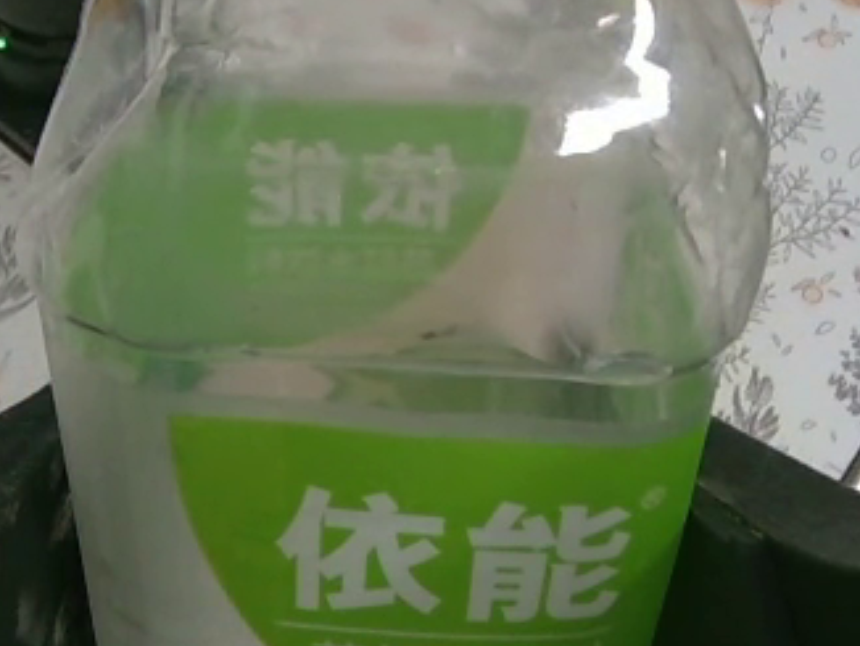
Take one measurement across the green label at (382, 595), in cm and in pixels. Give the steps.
True span ≈ 3.4 cm
Endpoints: (228, 592), (658, 603)
Span in the image = √((658 - 228)² + (603 - 592)²) = 430 px
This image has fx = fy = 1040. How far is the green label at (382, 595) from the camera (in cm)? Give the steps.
Distance from the camera = focal length × true span / span in the image = 1040 × 3.4 / 430 = 8.2 cm
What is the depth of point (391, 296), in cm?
7.0
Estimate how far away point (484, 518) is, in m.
0.073
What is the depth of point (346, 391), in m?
0.071
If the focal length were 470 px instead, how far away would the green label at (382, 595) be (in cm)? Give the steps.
Distance from the camera = focal length × true span / span in the image = 470 × 3.4 / 430 = 3.7 cm
